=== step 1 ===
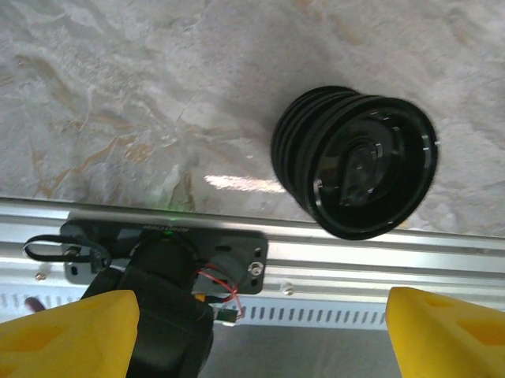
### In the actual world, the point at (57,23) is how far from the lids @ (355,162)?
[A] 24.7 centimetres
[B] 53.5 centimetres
A

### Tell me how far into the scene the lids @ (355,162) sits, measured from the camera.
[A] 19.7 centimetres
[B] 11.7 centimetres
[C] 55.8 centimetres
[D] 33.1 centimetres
A

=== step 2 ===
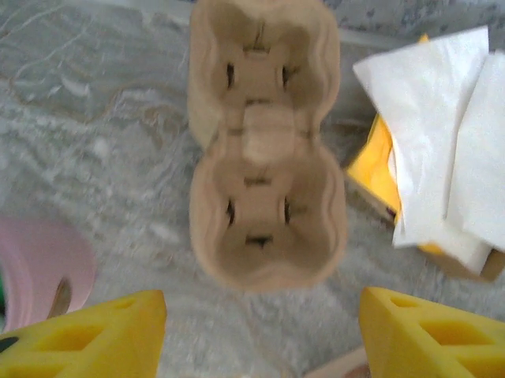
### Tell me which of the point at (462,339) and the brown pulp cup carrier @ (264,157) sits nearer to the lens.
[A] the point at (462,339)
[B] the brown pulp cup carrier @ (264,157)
A

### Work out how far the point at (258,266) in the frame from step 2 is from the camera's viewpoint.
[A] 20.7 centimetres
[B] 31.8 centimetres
A

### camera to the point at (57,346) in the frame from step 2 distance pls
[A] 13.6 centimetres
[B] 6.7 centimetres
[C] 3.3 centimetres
B

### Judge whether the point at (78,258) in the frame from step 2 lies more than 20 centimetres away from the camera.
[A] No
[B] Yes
B

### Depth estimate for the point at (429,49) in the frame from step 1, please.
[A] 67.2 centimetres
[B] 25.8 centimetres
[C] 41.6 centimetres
B

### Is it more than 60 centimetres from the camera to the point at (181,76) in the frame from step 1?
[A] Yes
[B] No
B

